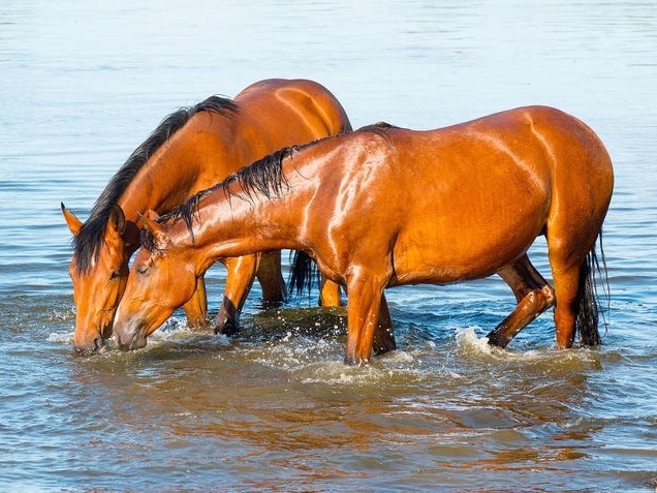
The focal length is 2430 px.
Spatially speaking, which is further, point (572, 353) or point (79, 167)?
point (79, 167)

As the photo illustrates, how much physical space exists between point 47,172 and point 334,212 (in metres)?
16.4

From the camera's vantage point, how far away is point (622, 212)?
25.9 m

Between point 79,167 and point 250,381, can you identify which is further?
point 79,167

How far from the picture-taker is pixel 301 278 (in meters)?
19.6

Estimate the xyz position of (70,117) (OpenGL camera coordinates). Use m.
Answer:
(-3.99, 2.00, -37.59)

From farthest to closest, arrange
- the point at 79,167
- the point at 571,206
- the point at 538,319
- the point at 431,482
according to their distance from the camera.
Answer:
the point at 79,167 → the point at 538,319 → the point at 571,206 → the point at 431,482

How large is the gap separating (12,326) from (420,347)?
3252mm

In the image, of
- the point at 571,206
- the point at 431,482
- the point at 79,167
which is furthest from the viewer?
the point at 79,167

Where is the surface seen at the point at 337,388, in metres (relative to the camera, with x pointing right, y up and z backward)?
(0.05, -0.86, -14.72)

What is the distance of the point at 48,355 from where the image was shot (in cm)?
1658

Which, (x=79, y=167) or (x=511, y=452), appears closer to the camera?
(x=511, y=452)

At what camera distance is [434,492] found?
11446mm

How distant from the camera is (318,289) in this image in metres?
21.8

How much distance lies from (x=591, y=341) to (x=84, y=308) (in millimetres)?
3614

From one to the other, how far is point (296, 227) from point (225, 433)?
1.76 meters

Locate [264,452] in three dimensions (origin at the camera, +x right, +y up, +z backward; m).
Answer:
(-0.33, -1.06, -12.55)

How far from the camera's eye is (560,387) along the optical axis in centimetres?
1483

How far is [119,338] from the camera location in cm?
1480

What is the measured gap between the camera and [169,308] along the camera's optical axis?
14773 millimetres

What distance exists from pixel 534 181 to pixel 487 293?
5.68m

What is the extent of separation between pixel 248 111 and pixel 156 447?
219 inches

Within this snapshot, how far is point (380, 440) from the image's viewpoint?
12867 millimetres
